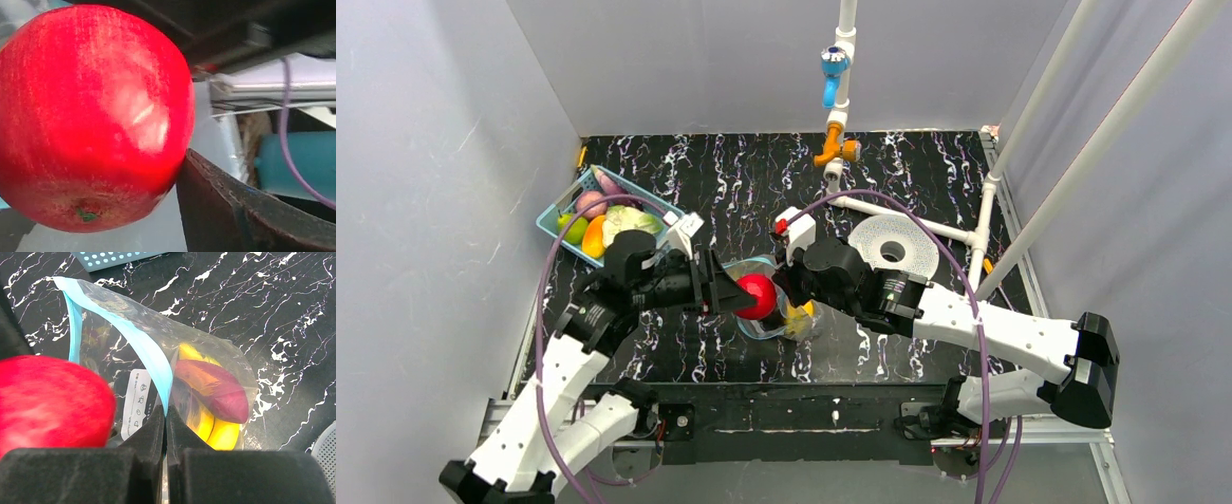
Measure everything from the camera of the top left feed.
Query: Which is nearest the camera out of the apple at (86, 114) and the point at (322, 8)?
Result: apple at (86, 114)
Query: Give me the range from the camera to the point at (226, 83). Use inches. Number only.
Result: 35.3
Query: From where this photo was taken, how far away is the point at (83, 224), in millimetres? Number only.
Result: 137
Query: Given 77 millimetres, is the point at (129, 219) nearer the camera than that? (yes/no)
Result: no
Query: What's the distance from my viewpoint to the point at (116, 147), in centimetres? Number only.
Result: 11.3
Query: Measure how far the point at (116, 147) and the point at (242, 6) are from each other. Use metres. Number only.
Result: 0.084
